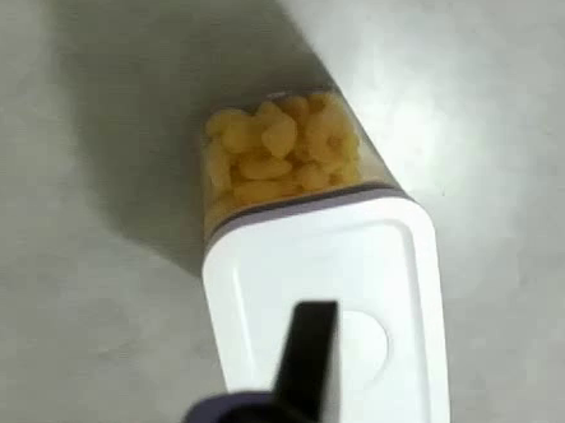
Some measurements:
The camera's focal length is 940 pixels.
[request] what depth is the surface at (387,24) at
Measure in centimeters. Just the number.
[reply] 53.8
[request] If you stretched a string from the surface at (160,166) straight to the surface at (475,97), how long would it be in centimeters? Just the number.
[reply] 19.3
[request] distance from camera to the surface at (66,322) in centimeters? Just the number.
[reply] 60.6
